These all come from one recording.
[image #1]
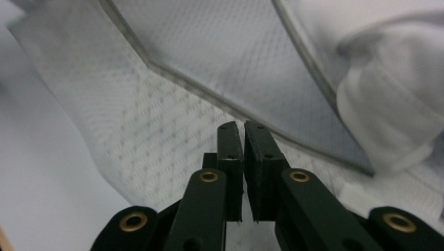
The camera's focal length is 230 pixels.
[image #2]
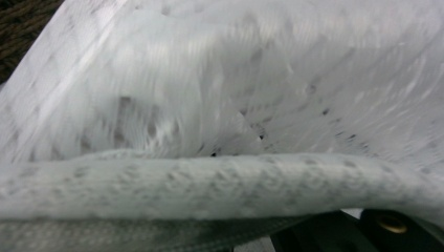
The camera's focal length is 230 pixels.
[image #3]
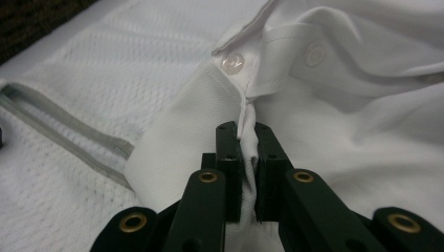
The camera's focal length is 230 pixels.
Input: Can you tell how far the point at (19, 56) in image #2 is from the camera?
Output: roughly 6.8 inches
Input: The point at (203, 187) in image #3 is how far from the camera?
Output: roughly 2.8 inches
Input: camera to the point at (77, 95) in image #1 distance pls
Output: roughly 6.4 inches
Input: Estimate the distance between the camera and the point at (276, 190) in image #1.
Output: roughly 3.0 inches
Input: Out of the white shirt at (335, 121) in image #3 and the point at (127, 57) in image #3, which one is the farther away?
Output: the point at (127, 57) in image #3
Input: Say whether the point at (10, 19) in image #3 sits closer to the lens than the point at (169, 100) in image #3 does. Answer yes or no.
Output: no
